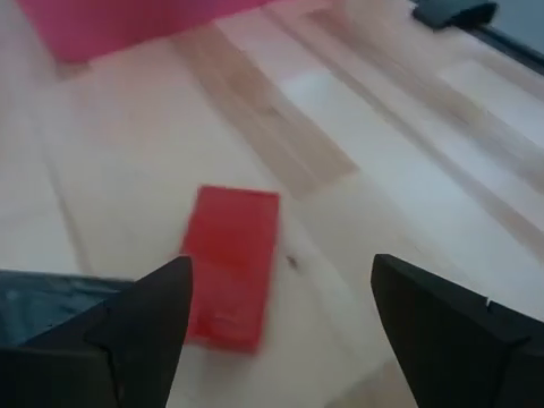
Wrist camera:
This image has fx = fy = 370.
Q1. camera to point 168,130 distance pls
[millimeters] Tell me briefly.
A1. 201mm.

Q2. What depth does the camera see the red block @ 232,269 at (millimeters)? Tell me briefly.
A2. 134mm, roughly.

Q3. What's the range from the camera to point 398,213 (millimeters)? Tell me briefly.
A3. 169mm.

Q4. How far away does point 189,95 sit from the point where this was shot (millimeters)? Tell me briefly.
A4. 220mm.

